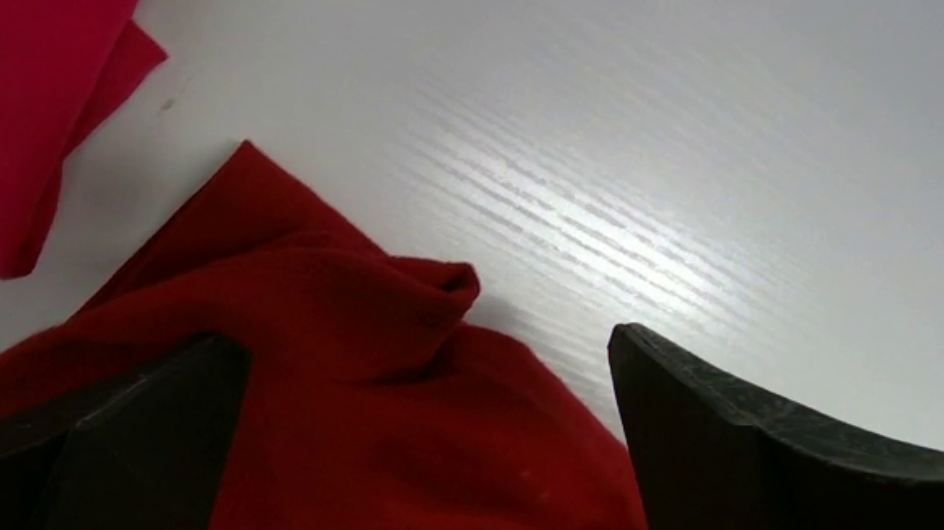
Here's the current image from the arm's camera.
1. How far are the fingers' ends from the dark red cloth seen at 422,494, in centimetres?
5.0 centimetres
